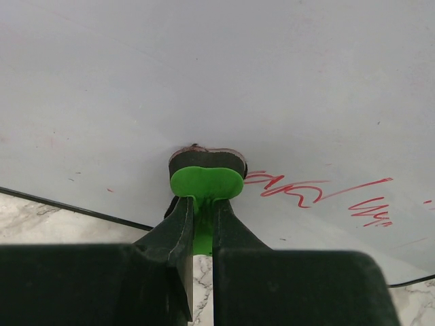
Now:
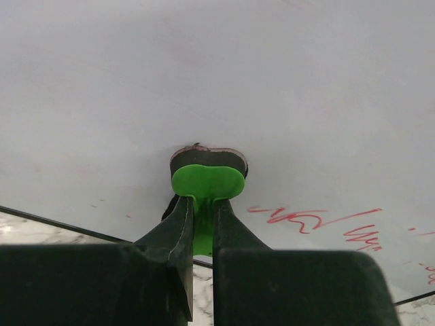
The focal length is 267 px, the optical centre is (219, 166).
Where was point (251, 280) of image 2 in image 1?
on the gripper
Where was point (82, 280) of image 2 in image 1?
on the gripper
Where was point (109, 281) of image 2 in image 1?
on the gripper
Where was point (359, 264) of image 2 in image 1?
on the gripper
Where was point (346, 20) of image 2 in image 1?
out of view
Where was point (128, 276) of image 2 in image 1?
on the gripper
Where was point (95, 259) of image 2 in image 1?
on the gripper
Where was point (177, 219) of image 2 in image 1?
on the gripper
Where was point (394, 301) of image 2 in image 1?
on the gripper
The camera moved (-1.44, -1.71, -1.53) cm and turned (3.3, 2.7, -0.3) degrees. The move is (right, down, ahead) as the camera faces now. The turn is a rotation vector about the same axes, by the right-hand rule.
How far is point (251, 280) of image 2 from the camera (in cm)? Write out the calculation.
In image 1: it moves with the camera, so can't triangulate
Estimated depth ≈ 3.2 cm
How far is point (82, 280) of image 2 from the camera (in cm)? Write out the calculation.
In image 1: it moves with the camera, so can't triangulate
Estimated depth ≈ 3.1 cm
